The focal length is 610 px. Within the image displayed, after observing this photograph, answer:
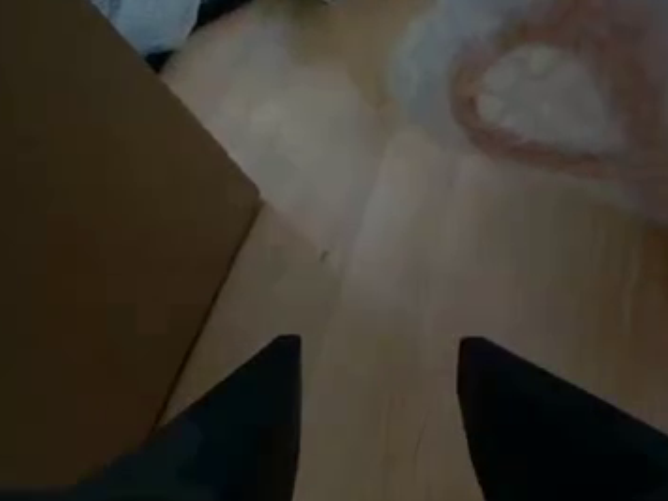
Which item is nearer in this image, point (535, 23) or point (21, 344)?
point (535, 23)

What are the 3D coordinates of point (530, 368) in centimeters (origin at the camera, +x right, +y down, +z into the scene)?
(2.9, 1.8, 9.1)

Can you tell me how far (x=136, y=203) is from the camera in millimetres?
261

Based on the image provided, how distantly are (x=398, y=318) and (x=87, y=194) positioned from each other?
133 mm

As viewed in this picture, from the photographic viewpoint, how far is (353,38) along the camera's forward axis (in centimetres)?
40.5

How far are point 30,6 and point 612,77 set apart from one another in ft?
0.688

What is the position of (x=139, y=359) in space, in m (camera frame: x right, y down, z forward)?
(-0.082, 0.046, 0.254)

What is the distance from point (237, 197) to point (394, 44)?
0.140 m

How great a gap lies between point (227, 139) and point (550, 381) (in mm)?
357

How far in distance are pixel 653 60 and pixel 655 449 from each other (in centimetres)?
9.4

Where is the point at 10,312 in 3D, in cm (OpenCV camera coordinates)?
(-11.6, 2.2, 21.3)

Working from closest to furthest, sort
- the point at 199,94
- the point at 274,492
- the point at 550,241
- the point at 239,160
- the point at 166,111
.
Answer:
the point at 274,492 < the point at 550,241 < the point at 166,111 < the point at 239,160 < the point at 199,94

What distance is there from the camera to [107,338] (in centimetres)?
24.3

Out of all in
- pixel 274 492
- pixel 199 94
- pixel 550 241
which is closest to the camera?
pixel 274 492

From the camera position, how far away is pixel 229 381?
0.277 ft

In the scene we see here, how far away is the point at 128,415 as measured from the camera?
246mm

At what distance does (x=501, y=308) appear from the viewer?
0.200m

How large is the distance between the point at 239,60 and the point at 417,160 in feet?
0.911

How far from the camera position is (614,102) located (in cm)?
14.2

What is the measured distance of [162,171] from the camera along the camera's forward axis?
0.898 feet

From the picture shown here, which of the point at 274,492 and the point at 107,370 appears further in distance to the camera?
the point at 107,370

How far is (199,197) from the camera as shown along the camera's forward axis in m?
0.290

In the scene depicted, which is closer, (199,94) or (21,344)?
(21,344)
